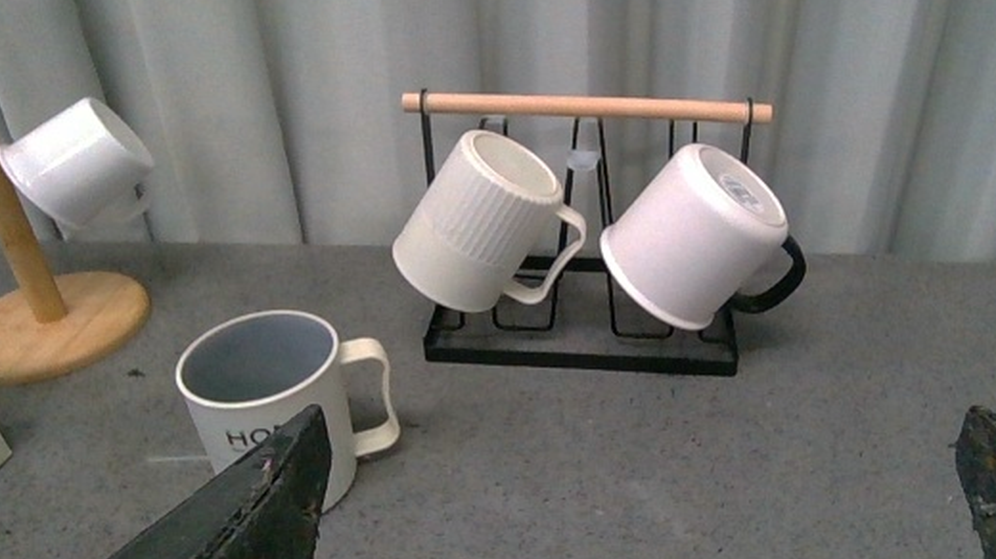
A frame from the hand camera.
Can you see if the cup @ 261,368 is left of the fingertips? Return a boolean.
True
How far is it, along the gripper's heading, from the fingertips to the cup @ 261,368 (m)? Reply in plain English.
Close to 0.275 meters.
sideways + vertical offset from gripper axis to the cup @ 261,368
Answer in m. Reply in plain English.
The gripper should go 0.187 meters to the left and 0.211 meters down.
